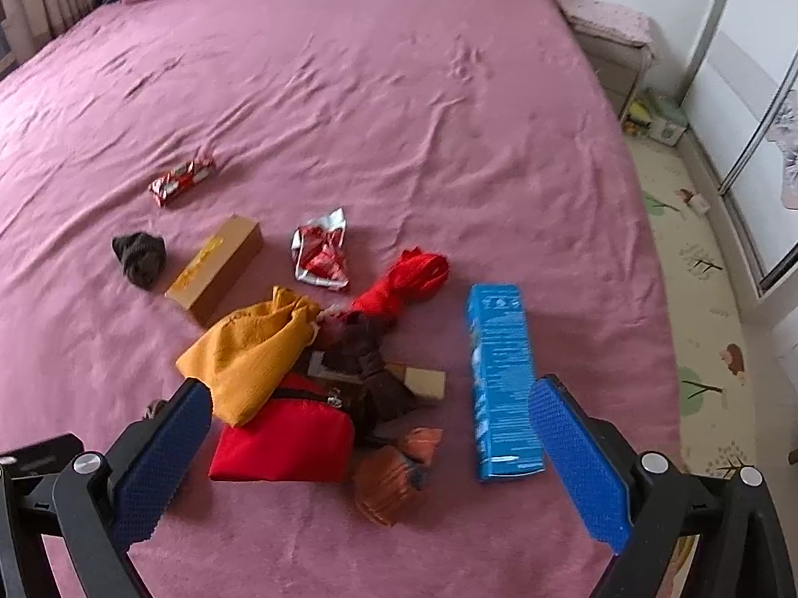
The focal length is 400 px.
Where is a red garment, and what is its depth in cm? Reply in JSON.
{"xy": [417, 275], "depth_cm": 37.5}
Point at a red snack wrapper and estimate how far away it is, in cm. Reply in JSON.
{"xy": [175, 182], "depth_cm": 47.6}
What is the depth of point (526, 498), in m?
0.282
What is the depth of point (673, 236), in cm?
116.5
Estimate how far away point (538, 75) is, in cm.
70.9
